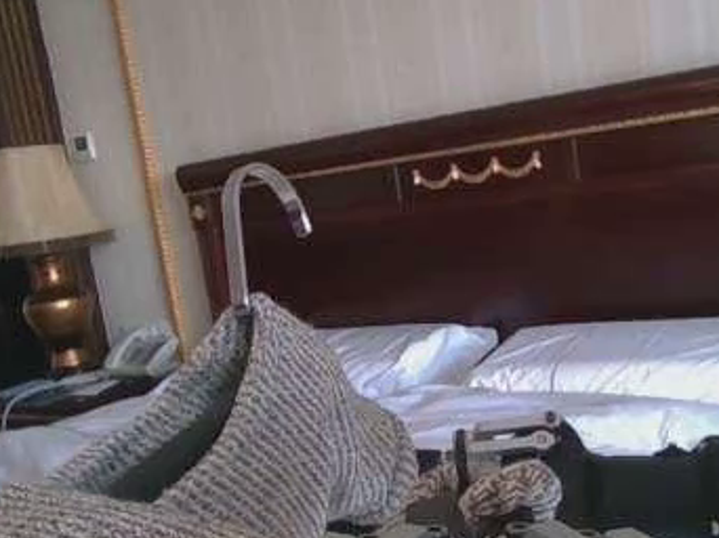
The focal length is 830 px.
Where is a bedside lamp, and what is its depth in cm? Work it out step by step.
Pixel: (38, 217)
Endpoints: (29, 325), (53, 146)
Apparent span = sqrt((53 - 29)**2 + (325 - 146)**2) = 181 px
Real span ~ 57.0 cm
Depth = focal length * real span / apparent span = 830 * 57.0 / 181 = 261.4 cm
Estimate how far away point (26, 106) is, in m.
2.85
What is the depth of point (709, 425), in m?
1.20
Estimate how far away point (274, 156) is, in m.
2.34
